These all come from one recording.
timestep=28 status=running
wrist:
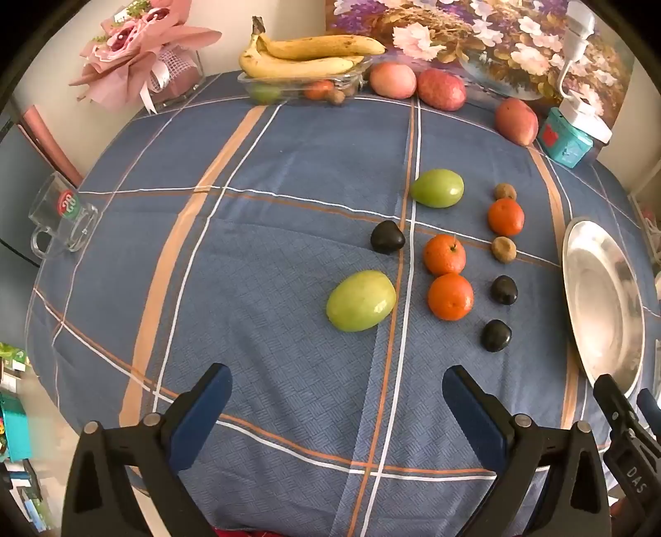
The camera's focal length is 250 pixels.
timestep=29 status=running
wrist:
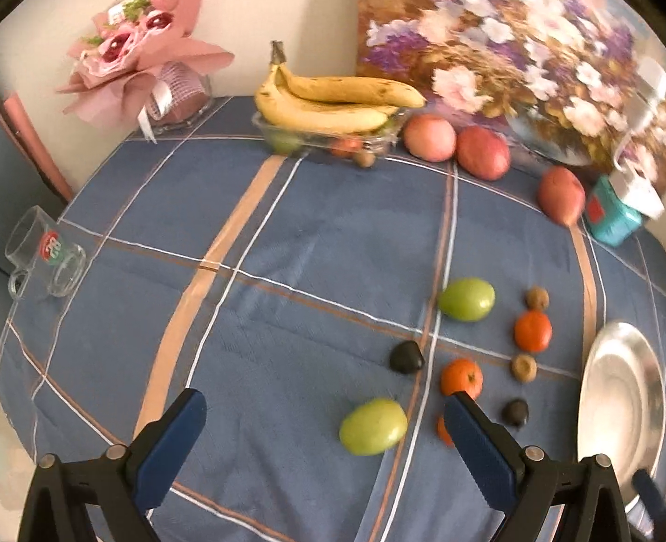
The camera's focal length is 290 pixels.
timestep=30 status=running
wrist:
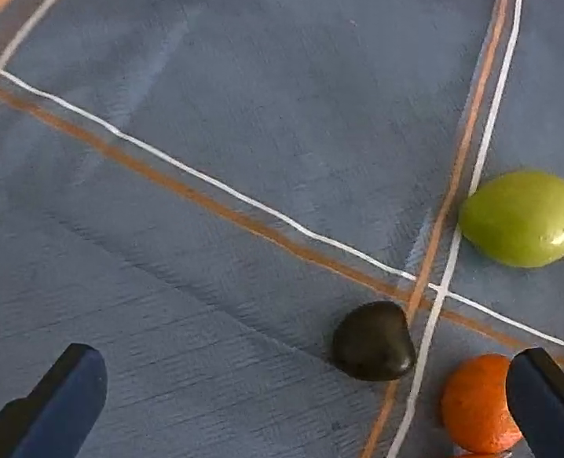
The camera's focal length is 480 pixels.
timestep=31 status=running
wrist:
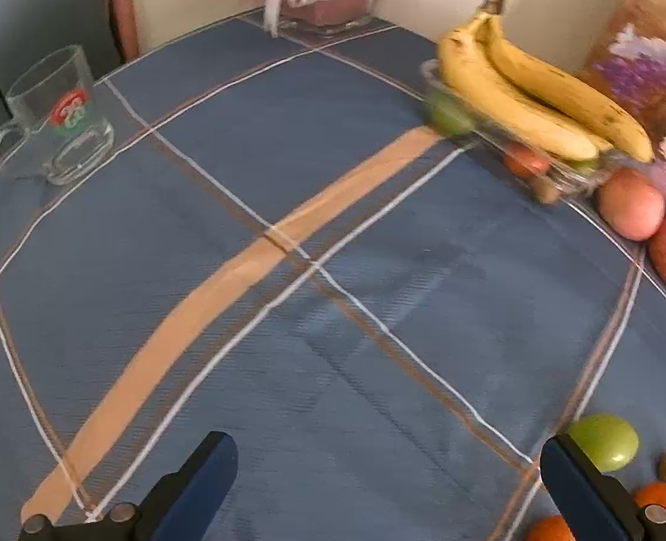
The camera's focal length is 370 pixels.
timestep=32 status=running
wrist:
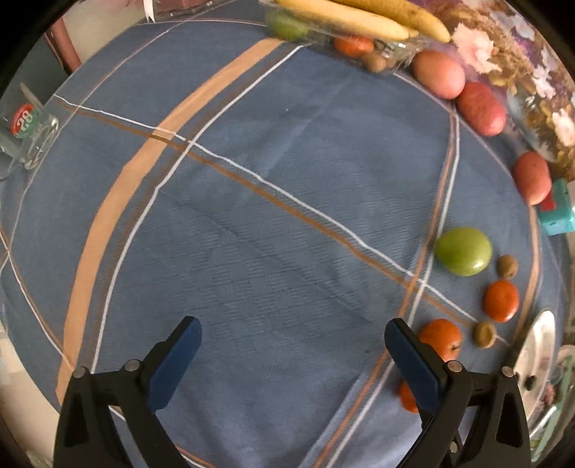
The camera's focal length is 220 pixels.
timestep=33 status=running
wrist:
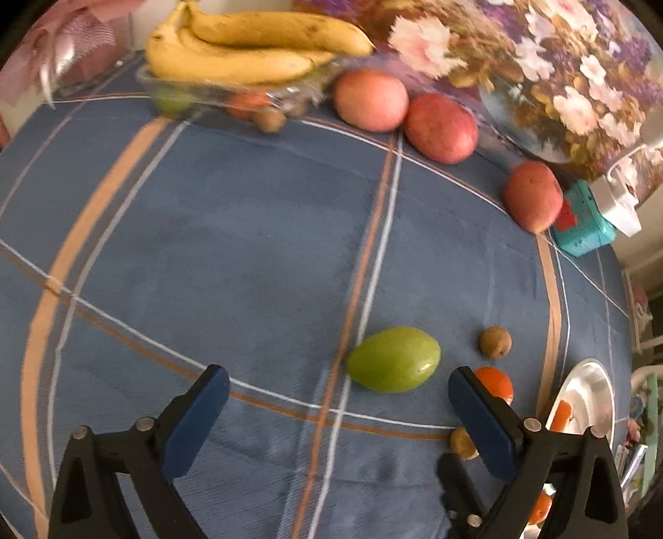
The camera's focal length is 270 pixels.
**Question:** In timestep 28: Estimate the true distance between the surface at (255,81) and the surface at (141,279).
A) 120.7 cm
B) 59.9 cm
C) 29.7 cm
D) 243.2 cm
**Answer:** C

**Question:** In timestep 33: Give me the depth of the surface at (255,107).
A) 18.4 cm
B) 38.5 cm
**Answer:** A

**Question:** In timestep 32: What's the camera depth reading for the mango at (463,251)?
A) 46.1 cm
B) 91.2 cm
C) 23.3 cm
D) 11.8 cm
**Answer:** D

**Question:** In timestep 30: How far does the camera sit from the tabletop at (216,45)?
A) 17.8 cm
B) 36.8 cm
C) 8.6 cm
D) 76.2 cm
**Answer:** A

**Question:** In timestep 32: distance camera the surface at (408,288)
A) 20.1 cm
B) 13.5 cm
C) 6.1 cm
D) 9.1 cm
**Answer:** B

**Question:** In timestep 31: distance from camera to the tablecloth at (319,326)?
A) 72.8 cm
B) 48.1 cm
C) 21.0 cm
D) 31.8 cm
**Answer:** C

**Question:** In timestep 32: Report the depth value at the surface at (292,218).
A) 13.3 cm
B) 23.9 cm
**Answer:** A

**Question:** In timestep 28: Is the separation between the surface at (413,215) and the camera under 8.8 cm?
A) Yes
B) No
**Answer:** B

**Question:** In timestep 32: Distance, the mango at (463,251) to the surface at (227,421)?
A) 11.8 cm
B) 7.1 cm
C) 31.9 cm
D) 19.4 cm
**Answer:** D

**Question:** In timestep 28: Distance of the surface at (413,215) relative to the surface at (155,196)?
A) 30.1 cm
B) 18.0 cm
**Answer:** A

